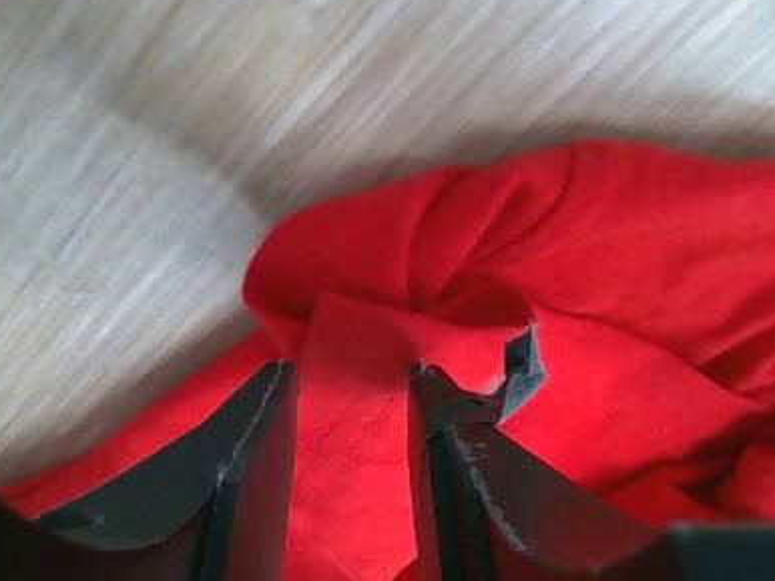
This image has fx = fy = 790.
**Is my end effector aligned on the red cloth seen at column 356, row 417 inside 0.01 meters?
[1] No
[2] Yes**
[1] No

**Robot, how far forward along the gripper's axis is the red cloth seen at column 356, row 417 from your fingertips (m)?**
0.008 meters

